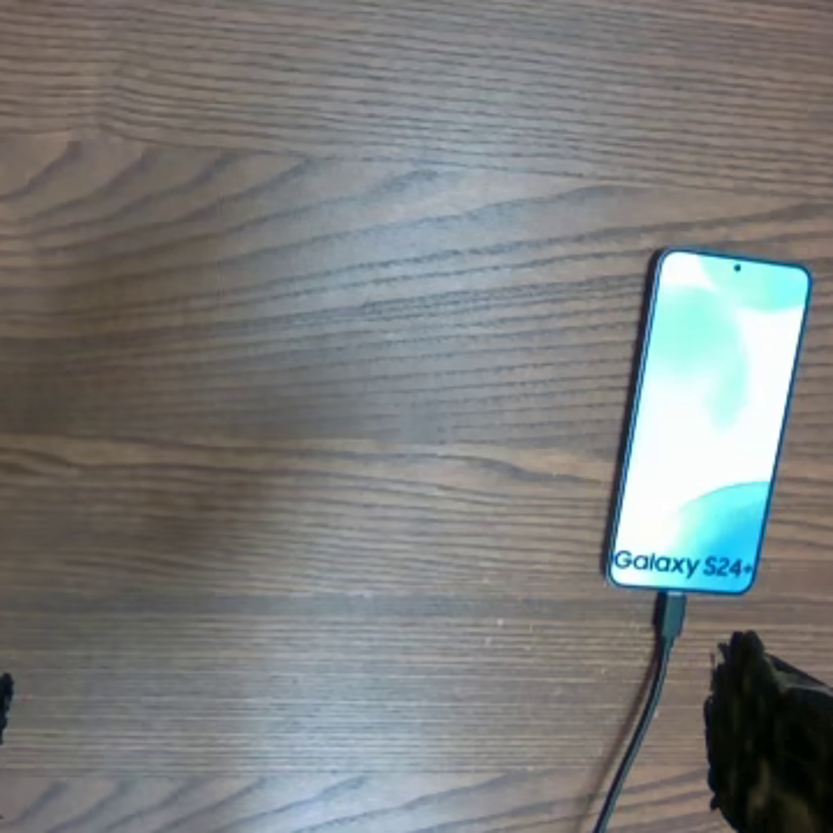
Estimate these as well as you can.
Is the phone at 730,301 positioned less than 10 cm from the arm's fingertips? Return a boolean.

false

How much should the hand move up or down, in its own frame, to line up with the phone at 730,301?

2.9 cm down

